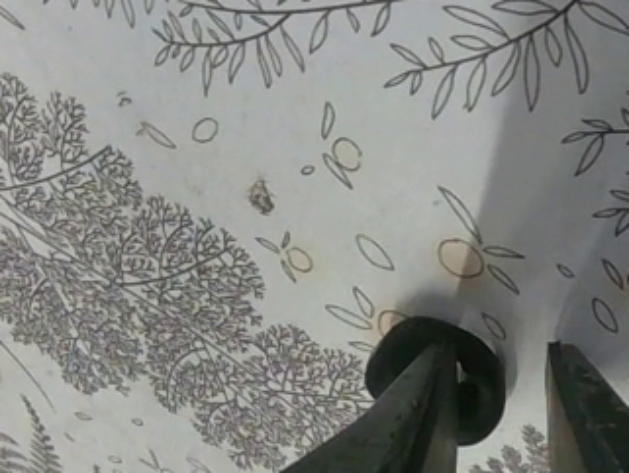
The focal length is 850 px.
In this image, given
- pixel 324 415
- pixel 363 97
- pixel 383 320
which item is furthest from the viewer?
pixel 324 415

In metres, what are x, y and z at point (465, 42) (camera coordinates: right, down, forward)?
(0.023, -0.029, 0.125)

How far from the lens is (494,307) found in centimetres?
14.8

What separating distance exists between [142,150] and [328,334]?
5.1cm

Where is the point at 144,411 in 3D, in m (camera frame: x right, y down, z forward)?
(-0.042, 0.045, 0.230)

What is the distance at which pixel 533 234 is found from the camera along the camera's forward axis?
0.444 ft

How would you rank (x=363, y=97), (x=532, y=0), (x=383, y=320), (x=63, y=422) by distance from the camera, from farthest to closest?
(x=63, y=422)
(x=383, y=320)
(x=363, y=97)
(x=532, y=0)

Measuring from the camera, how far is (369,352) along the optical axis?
0.172 meters

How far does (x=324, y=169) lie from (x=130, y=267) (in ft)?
0.213

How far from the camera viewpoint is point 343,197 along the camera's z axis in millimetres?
154

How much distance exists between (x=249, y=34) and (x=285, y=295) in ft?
0.177

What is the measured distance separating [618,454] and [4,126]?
154 mm

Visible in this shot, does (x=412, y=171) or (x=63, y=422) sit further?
(x=63, y=422)

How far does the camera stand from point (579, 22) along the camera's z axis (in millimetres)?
113

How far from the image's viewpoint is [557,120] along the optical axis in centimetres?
12.3

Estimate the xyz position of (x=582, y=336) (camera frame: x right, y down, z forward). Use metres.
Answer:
(0.046, 0.017, 0.140)

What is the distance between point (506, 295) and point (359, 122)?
1.52 inches

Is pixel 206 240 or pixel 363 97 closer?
pixel 363 97

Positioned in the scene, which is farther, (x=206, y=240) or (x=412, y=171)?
(x=206, y=240)

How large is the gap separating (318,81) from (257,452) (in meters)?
0.104

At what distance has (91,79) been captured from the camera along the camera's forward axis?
0.175m

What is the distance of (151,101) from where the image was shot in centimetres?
16.9

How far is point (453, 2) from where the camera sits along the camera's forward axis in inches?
4.85
